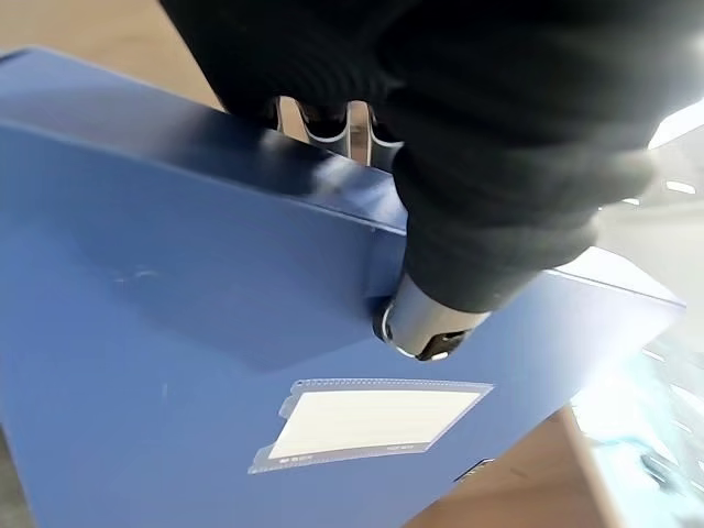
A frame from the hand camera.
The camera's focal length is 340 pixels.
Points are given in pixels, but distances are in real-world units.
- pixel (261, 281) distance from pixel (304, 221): 22 millimeters.
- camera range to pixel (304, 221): 90 millimeters.
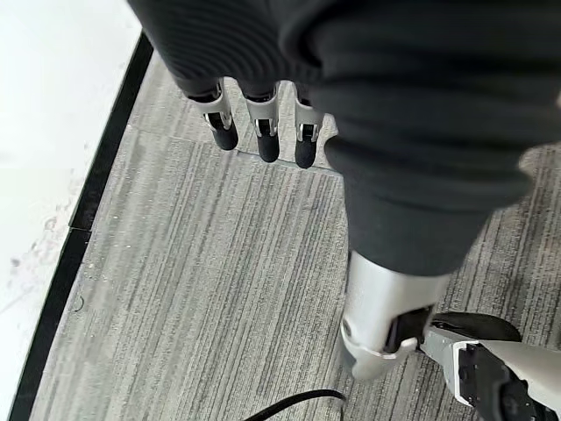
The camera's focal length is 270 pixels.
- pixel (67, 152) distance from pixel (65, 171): 43 millimeters.
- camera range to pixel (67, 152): 607 millimeters.
